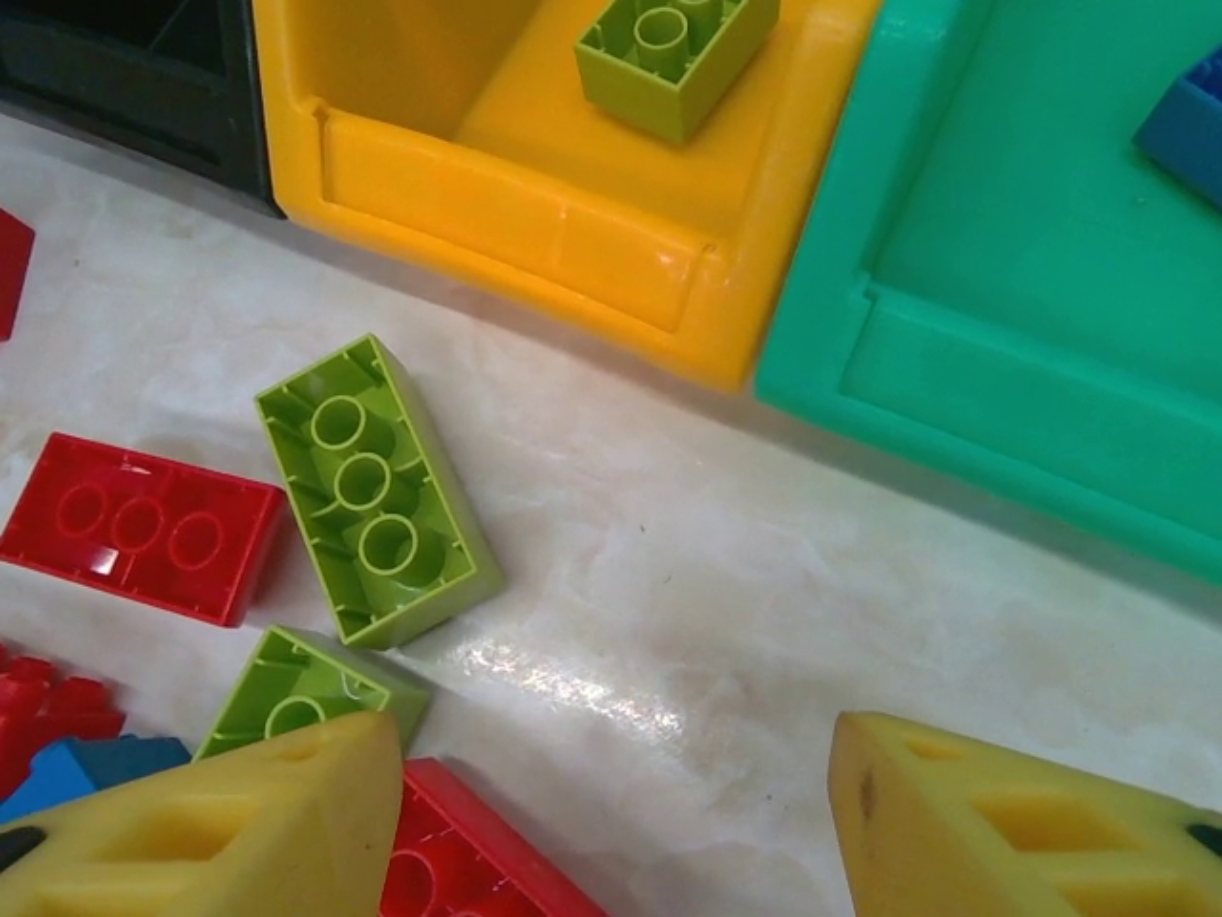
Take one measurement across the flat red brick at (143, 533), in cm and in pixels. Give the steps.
Actual size: about 3.2 cm
Edge pixels: (125, 596), (166, 459)
Size in the image = sqrt((166 - 125)^2 + (596 - 459)^2) = 143 px
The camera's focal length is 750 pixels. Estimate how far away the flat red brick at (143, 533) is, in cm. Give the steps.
Distance from the camera = focal length * actual size / size in the image = 750 * 3.2 / 143 = 16.8 cm
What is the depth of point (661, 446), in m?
0.18
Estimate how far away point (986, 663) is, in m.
0.15
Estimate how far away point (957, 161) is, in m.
0.18
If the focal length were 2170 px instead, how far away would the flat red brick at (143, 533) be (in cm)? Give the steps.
Distance from the camera = focal length * actual size / size in the image = 2170 * 3.2 / 143 = 48.6 cm
